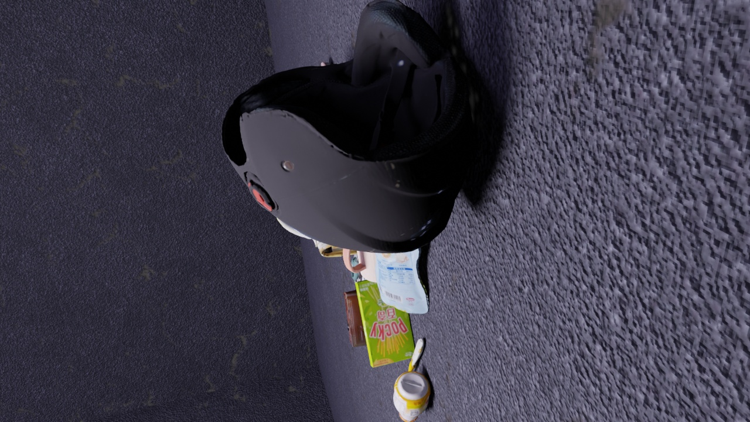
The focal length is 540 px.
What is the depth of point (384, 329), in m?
0.97
